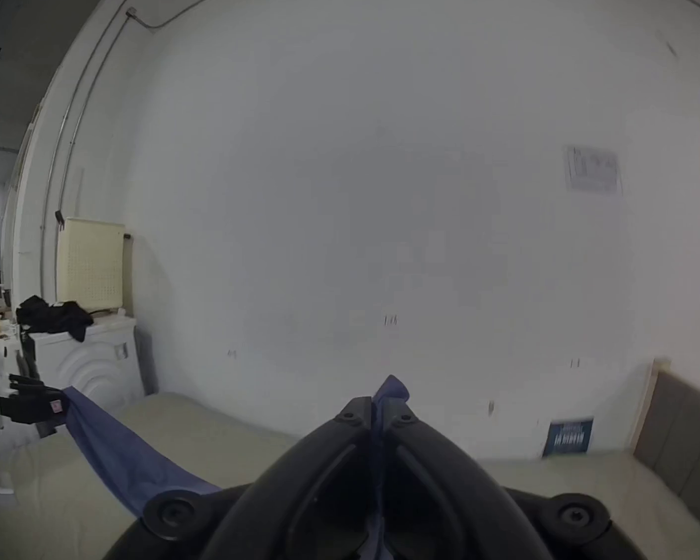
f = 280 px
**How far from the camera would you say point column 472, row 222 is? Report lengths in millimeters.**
766

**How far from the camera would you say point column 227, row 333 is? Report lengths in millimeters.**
1066

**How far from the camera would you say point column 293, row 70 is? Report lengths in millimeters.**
941

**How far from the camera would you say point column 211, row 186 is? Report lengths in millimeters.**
1075

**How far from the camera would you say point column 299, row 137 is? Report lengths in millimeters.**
934

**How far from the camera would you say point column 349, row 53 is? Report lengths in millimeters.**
867

